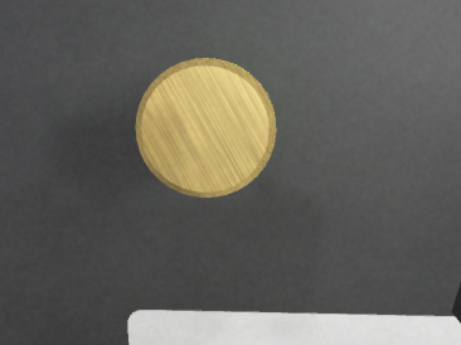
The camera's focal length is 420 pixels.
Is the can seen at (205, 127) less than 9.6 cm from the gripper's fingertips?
No
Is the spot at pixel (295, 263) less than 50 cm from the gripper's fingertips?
Yes
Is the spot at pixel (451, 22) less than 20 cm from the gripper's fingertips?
No
